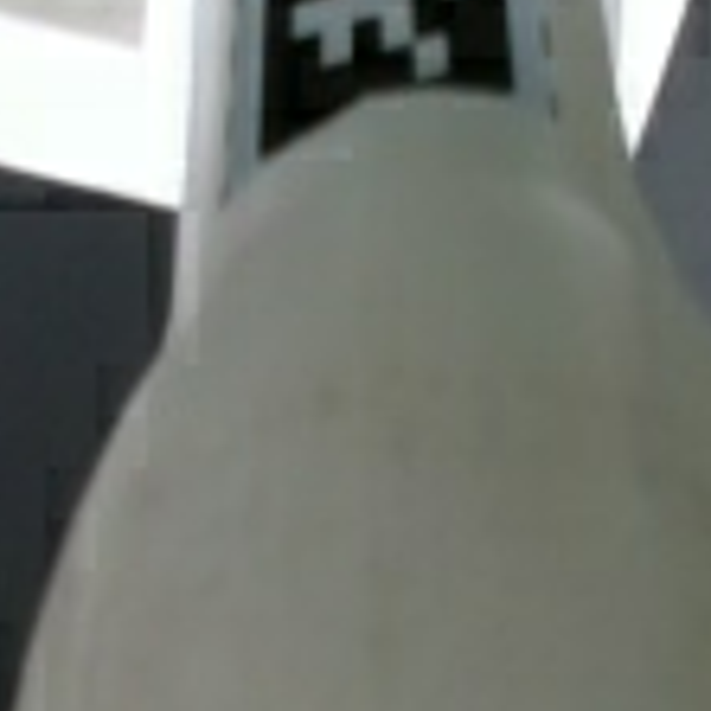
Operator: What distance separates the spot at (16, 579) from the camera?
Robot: 29.0 centimetres
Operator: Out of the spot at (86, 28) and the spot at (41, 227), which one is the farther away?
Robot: the spot at (41, 227)
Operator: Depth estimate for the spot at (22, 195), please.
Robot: 22.8 centimetres
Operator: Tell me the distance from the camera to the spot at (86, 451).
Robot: 26.7 centimetres
